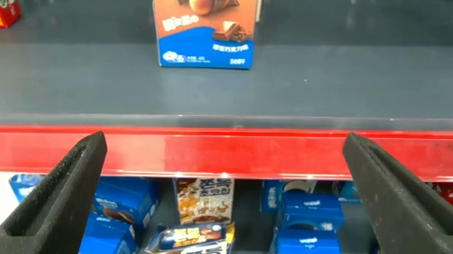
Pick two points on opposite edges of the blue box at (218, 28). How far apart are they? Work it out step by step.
Physical size ≈ 8.1 cm
Endpoints: (156, 28), (254, 28)
Size in the image = 254 − 156 = 98 px
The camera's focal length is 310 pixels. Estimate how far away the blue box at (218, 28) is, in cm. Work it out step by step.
Depth = focal length × physical size / size in the image = 310 × 8.1 / 98 = 25.6 cm
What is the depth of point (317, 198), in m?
0.51
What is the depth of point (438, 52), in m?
0.30
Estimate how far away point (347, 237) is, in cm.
59.1
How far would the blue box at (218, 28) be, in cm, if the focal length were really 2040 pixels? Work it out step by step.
Depth = focal length × physical size / size in the image = 2040 × 8.1 / 98 = 168.6 cm
